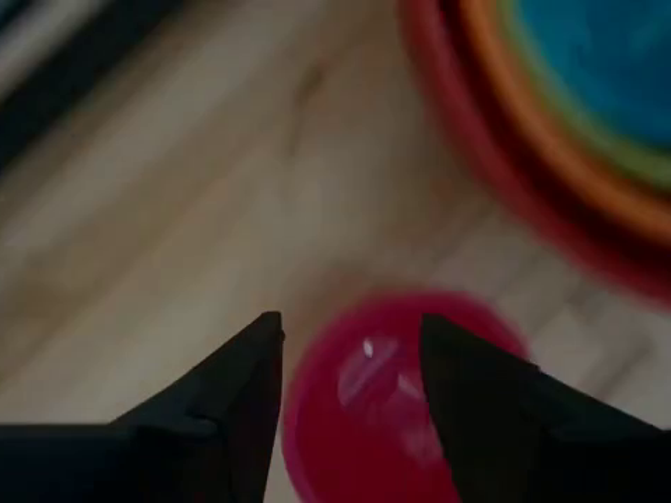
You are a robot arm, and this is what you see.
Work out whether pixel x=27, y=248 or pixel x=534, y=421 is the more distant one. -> Pixel x=27, y=248
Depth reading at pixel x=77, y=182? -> 8.2 in
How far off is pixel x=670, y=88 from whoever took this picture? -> 7.3 in
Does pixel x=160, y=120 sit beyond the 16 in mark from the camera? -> No
